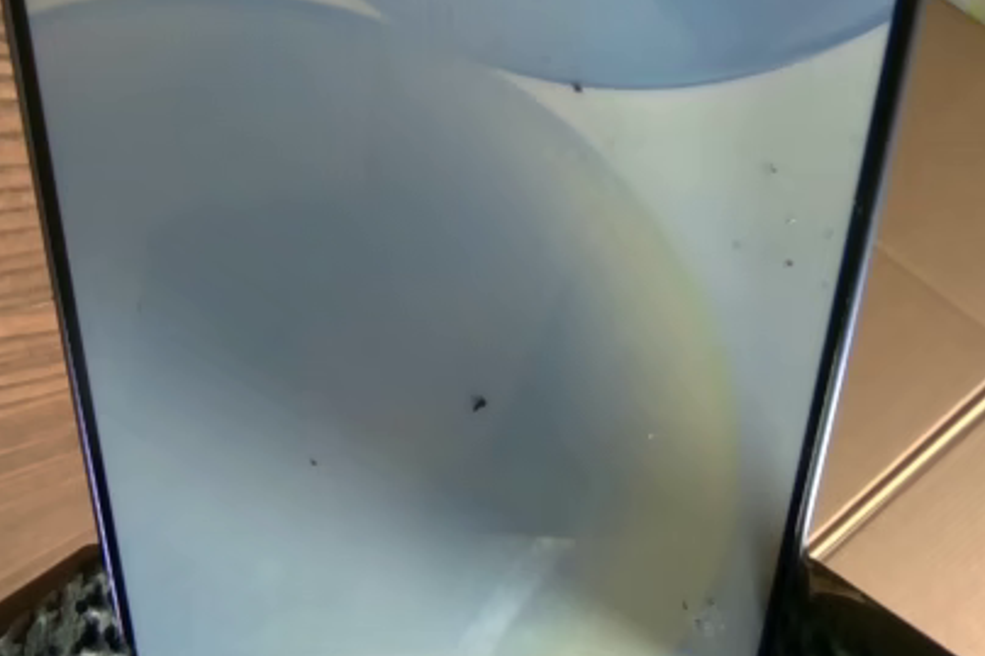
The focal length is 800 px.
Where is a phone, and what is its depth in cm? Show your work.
Pixel: (462, 113)
Opposite edges: (59, 307), (854, 307)
Size in the image = 854 − 59 = 795 px
Real size ≈ 7.3 cm
Depth = focal length × real size / size in the image = 800 × 7.3 / 795 = 7.3 cm
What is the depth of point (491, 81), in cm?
6.6
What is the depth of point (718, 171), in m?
0.07
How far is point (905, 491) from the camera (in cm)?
82.7
